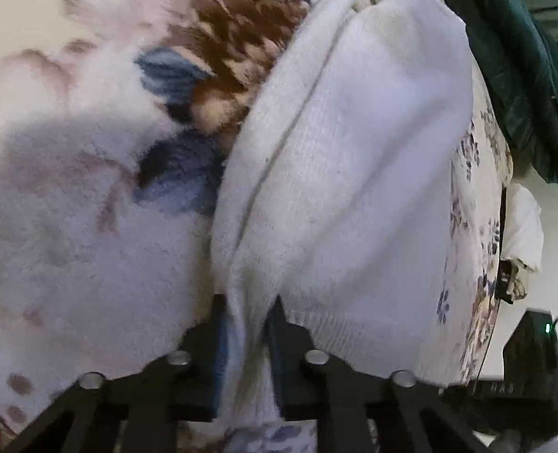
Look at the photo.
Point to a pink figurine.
not in this picture
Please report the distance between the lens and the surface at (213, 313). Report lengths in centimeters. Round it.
10
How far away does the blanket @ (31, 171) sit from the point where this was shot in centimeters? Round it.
8
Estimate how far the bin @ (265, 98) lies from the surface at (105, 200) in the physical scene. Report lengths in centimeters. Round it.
not found
